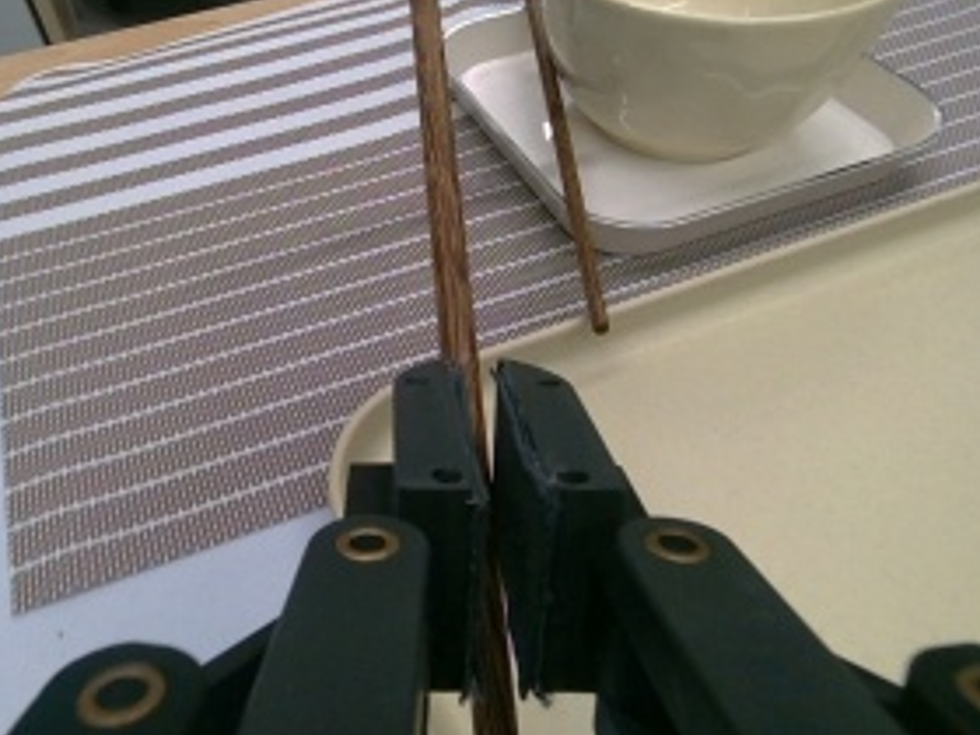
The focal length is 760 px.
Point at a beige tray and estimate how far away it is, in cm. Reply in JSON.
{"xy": [862, 400], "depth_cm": 20.8}
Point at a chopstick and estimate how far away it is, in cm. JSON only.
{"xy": [579, 218], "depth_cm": 23.6}
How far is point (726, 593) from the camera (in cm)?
6.3
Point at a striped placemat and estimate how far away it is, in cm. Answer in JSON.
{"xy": [208, 201], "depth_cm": 28.5}
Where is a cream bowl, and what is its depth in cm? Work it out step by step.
Pixel: (708, 50)
Endpoints: (558, 61), (855, 61)
Span in pixels = 855 - 558 = 297 px
Actual span ≈ 9.2 cm
Distance = focal length * actual span / span in pixels = 760 * 9.2 / 297 = 23.5 cm
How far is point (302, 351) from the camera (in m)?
0.234
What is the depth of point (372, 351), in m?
0.232
